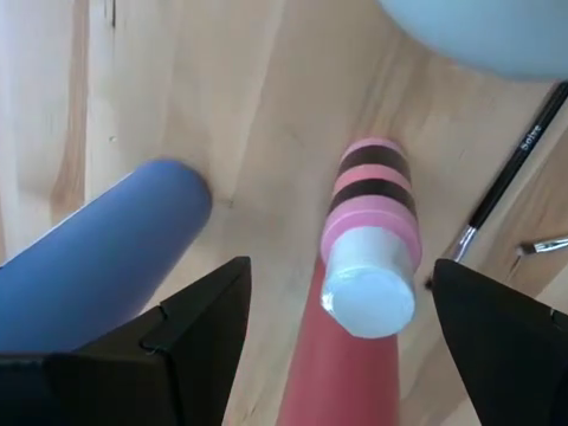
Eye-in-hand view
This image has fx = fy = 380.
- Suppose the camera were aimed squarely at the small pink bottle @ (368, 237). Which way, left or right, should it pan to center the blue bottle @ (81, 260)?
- left
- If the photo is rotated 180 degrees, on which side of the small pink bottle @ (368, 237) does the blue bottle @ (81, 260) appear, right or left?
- right
